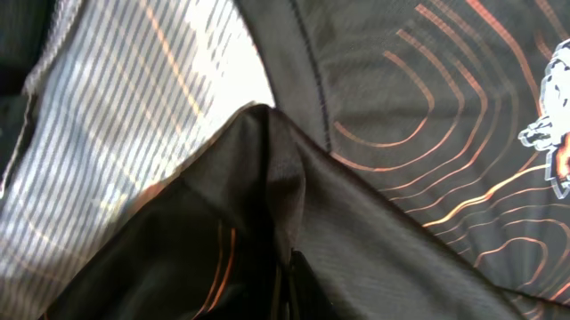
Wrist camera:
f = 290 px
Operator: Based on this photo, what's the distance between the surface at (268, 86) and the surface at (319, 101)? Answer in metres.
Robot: 0.019 meters
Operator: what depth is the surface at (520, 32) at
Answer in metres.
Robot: 0.115 meters
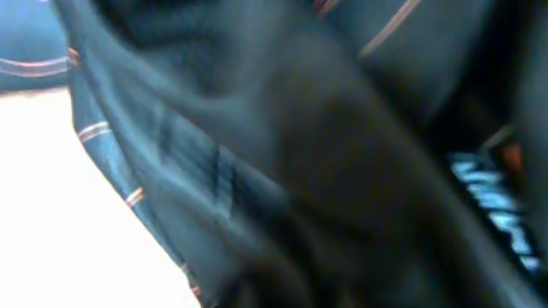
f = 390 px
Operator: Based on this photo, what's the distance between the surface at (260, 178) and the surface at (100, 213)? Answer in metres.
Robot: 0.056 meters
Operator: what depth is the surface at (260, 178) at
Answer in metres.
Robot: 0.091 meters
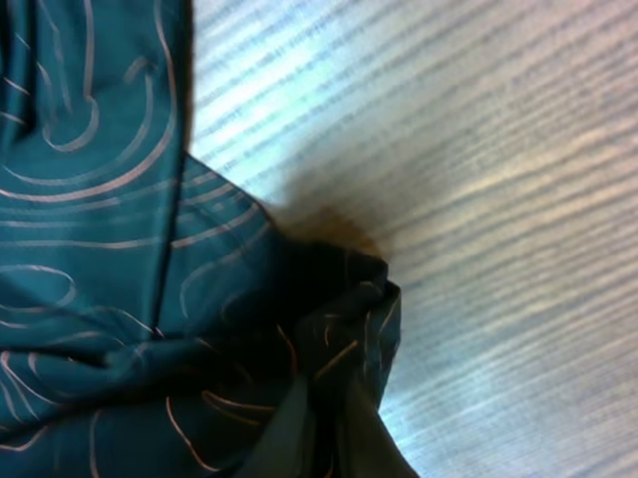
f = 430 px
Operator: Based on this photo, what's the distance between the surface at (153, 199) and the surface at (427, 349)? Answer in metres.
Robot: 0.146 meters
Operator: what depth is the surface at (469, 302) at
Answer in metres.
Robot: 0.205 meters
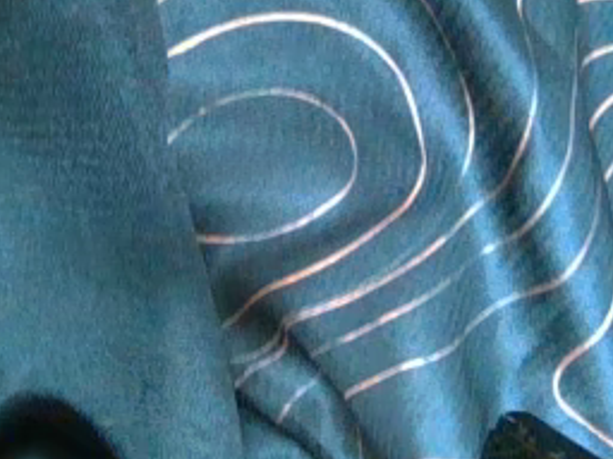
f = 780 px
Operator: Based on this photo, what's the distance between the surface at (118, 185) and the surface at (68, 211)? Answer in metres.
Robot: 0.008 meters
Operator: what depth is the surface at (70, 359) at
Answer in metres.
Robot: 0.116 meters
